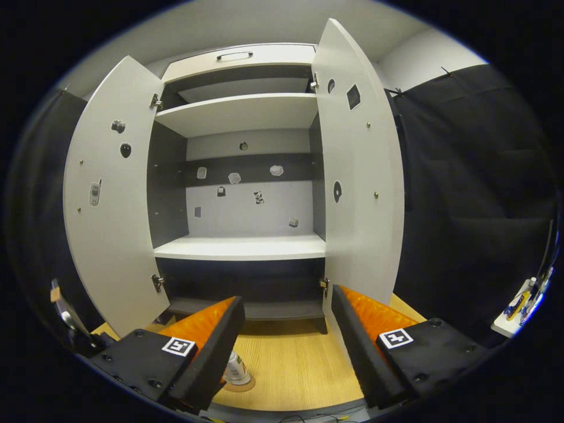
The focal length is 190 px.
<question>I'd like the distance from the camera to the point at (281, 80). (Unit: inches)</question>
<answer>approximately 21.4 in</answer>
<question>I'd like the distance from the camera to the point at (289, 288). (Unit: inches)</question>
<answer>approximately 26.2 in</answer>
<question>I'd like the distance from the camera to the point at (209, 115). (Unit: inches)</question>
<answer>approximately 20.3 in</answer>
<question>I'd like the distance from the camera to the point at (119, 215). (Unit: inches)</question>
<answer>approximately 12.9 in</answer>
<question>I'd like the distance from the camera to the point at (134, 226). (Unit: inches)</question>
<answer>approximately 15.3 in</answer>
<question>I'd like the distance from the camera to the point at (281, 310). (Unit: inches)</question>
<answer>approximately 20.8 in</answer>
<question>Is the point at (347, 132) out past 6 in from the camera? Write 1 for yes and 0 for no.</question>
<answer>1</answer>
<question>how far is the point at (289, 288) from the point at (281, 310) in real life
(Unit: inches)</question>
<answer>approximately 5.6 in</answer>
